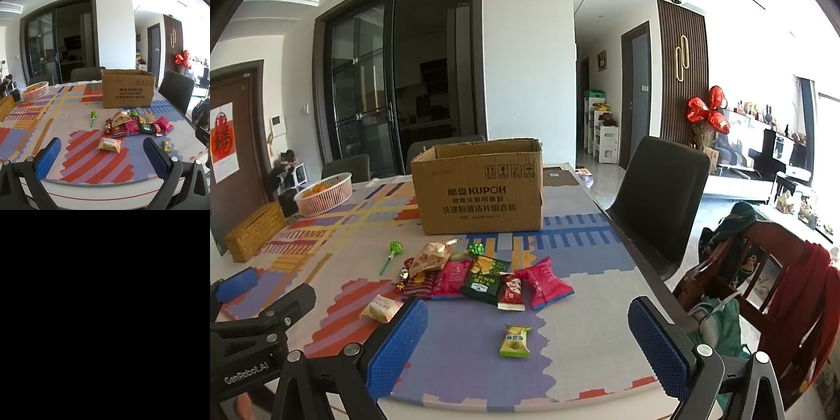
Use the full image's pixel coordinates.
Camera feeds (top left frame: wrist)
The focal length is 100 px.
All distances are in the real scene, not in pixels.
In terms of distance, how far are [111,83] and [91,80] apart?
2.036 feet

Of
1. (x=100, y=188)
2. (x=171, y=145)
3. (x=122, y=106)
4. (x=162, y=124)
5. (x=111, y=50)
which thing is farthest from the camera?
(x=111, y=50)

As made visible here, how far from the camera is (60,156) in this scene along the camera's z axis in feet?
0.766

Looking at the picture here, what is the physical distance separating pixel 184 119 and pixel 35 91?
2.920 ft

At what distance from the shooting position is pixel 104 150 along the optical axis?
258mm

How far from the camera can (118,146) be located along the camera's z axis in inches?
9.89

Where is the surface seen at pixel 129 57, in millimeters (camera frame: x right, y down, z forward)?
(397, -780, 1473)

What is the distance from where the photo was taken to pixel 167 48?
194.1cm

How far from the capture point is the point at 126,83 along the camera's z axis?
0.392 meters

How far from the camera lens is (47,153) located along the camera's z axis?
0.068 metres

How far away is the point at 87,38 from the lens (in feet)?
4.705

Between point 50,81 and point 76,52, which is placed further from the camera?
point 76,52

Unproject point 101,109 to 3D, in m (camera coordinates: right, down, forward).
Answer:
(-0.018, 0.019, 0.450)

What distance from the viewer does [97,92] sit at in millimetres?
629

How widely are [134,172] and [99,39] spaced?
1634mm

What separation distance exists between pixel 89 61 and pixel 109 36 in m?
0.598

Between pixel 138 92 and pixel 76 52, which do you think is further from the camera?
pixel 76 52

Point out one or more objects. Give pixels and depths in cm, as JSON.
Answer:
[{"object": "cardboard box", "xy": [128, 88], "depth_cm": 40.3}]
